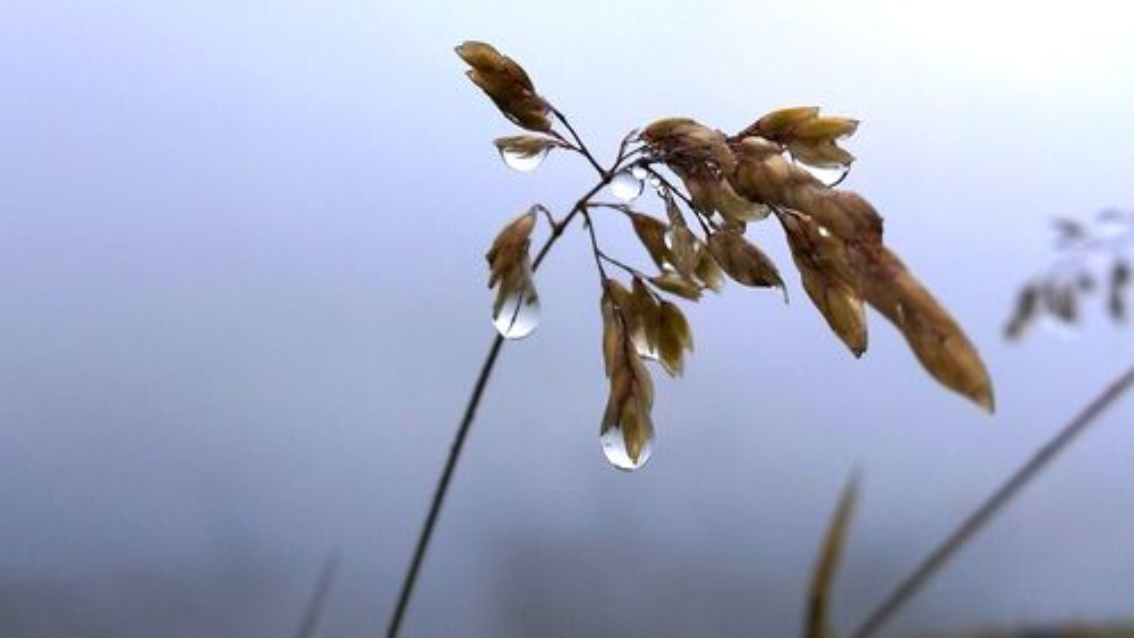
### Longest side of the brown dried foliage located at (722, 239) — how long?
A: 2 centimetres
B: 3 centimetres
B

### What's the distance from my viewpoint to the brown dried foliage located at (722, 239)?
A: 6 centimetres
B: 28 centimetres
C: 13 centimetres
C

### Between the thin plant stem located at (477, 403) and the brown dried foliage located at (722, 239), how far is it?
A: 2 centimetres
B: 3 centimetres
A

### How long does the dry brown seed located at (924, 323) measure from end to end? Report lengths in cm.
1 centimetre

